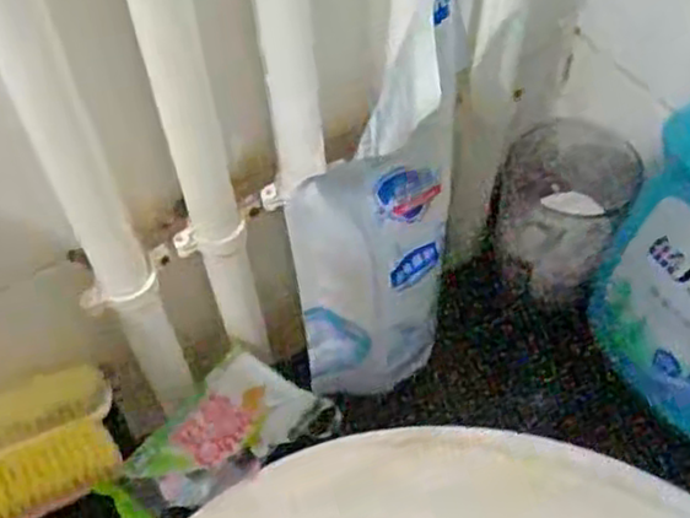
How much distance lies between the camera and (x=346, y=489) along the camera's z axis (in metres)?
0.49

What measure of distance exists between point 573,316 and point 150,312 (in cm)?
24.5

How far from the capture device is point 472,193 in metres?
0.57

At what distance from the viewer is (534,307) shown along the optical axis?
0.52 m

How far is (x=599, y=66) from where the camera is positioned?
0.59 meters

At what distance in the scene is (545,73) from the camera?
0.56 metres

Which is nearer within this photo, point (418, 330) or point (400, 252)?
point (400, 252)

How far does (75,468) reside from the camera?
0.49m

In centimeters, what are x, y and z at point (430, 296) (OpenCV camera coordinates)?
(4.8, 2.1, 48.8)

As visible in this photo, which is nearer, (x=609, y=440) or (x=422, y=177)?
(x=422, y=177)

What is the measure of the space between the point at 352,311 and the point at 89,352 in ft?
0.51

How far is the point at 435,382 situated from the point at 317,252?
0.429ft

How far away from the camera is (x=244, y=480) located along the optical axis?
0.49 meters

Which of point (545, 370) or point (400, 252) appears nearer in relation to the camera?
point (400, 252)

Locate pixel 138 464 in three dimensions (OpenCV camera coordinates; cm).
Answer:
(-11.6, 11.5, 49.4)

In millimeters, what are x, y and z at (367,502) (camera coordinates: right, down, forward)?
(13, 135, 486)

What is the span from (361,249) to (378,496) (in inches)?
5.58

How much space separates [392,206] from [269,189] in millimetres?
82

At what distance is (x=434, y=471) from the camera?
0.49 meters

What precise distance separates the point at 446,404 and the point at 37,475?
0.775 feet

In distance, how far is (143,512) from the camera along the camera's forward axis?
483 mm
